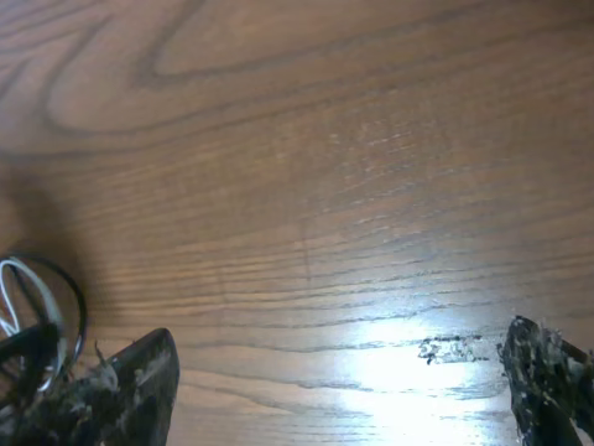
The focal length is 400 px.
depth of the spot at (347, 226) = 23.4 centimeters
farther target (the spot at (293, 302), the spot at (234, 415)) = the spot at (234, 415)
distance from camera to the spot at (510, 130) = 18.6 centimeters
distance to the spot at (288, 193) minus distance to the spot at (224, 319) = -4.2 centimeters
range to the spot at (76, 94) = 30.5 centimeters
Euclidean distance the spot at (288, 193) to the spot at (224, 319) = 10.5 centimeters
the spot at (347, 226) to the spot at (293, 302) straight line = 6.4 centimeters
